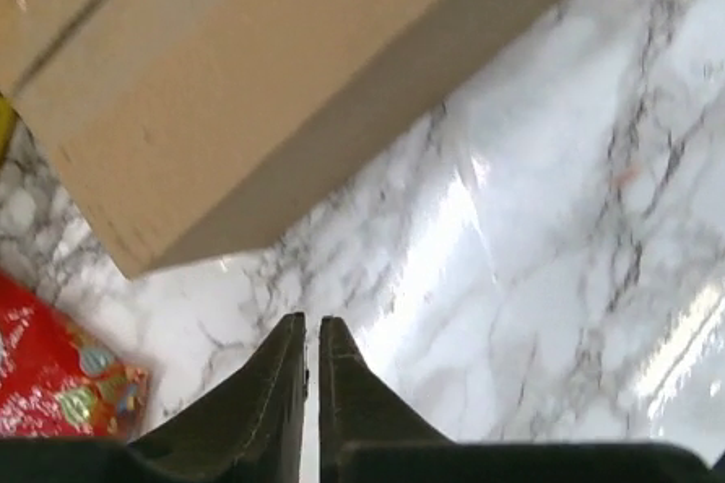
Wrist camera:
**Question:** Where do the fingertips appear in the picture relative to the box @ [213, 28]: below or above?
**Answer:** below

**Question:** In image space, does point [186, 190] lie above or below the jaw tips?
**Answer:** above

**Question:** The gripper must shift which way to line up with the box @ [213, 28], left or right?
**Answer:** left

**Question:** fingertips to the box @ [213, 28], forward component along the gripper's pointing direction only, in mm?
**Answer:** 97mm

